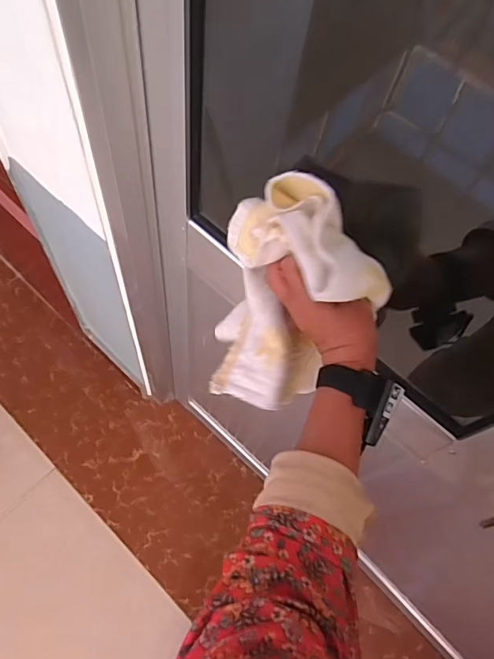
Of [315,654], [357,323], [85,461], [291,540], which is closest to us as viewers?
[315,654]

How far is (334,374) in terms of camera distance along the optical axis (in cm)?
42.4

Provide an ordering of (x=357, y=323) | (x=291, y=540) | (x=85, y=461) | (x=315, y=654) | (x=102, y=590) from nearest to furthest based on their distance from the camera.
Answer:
1. (x=315, y=654)
2. (x=291, y=540)
3. (x=357, y=323)
4. (x=102, y=590)
5. (x=85, y=461)

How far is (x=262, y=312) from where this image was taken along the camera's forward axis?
19.42 inches

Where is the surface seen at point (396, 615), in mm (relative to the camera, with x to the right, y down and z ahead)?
(375, 719, 1154)

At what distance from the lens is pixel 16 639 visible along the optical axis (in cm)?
107.6

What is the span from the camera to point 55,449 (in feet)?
4.004

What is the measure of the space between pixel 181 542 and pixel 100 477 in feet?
0.871

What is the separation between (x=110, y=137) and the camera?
495mm

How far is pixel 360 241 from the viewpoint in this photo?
0.419m

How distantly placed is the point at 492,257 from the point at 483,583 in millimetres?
930

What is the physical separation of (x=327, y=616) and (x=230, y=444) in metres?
0.962

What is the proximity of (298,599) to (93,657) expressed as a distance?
100.8cm

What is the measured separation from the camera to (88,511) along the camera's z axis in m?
1.175

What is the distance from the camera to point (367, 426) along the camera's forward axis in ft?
1.449

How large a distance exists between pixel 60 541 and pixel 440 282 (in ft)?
3.605

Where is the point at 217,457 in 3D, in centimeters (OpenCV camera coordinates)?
(-7.8, 34.4, 124.4)

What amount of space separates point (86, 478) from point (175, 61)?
107.2 centimetres

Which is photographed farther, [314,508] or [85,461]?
[85,461]

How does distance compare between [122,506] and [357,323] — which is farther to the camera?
[122,506]

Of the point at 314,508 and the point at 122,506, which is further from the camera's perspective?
the point at 122,506

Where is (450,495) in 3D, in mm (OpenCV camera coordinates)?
(513, 420, 1157)

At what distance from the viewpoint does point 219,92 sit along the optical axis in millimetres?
1298
